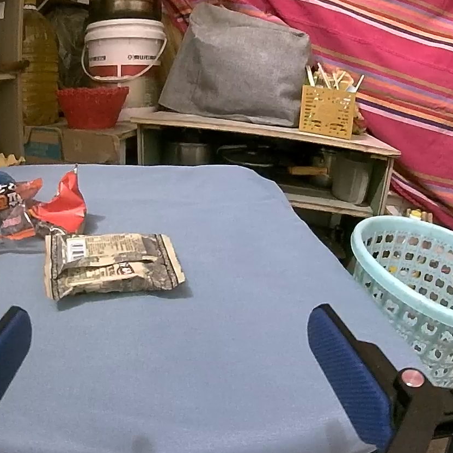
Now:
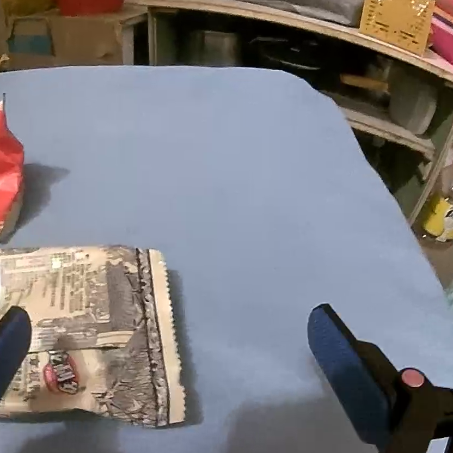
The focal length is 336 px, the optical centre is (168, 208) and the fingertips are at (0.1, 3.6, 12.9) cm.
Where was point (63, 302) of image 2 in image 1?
[122, 249]
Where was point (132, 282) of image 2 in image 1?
[154, 243]
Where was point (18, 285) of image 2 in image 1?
[96, 247]
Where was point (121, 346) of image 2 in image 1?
[153, 261]
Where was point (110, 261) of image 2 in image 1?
[143, 236]
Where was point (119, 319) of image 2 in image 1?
[150, 253]
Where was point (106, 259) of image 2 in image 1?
[141, 236]
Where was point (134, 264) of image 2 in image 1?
[154, 238]
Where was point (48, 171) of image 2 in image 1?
[94, 216]
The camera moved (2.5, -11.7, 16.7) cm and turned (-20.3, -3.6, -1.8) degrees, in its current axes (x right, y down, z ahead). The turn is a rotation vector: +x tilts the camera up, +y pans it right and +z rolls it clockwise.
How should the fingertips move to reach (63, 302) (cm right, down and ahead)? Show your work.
Same point in image 1: (122, 249)
Lens distortion: small
With the camera's turn undone = (122, 249) rotated by (20.3, 3.6, 1.8) degrees = (143, 127)
Disparity in y = 127 - 302 = -175 px
Pixels from centre = 127 - 208 = -81 px
Depth = (focal length * move down - pixels from centre * move ahead) / disparity = (336 * (-11.7) - (-81) * 16.7) / (-175) = (-3931.2 - (-1352.7)) / (-175) = -2578.5 / (-175) = 14.7 cm
Right of the camera: about -4.9 cm
Down from the camera: about 4.4 cm
From the fingertips = (right, down, depth) - fingertips = (-4.9, 4.4, 14.7) - (0.1, 3.6, 12.9) = (-5.0, 0.8, 1.8) cm
Between the fingers? no
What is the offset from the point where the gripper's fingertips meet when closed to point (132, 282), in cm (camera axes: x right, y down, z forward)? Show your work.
Same point in image 1: (154, 243)
Lens distortion: small
With the camera's turn undone = (154, 243) rotated by (20.3, 3.6, 1.8) degrees = (176, 122)
Disparity in y = 122 - 282 = -160 px
Pixels from centre = 122 - 208 = -86 px
Depth = (focal length * move down - pixels from centre * move ahead) / disparity = (336 * (-11.7) - (-86) * 16.7) / (-160) = (-3931.2 - (-1436.2)) / (-160) = -2495 / (-160) = 15.6 cm
Right of the camera = (x - centre x) * depth / focal length = (132 - 168) * 15.6 / 336 = -1.7 cm
Down from the camera = (y - centre y) * depth / focal length = (282 - 208) * 15.6 / 336 = 3.4 cm
From the fingertips = (right, down, depth) - fingertips = (-1.7, 3.4, 15.6) - (0.1, 3.6, 12.9) = (-1.8, -0.2, 2.7) cm
Between the fingers? no
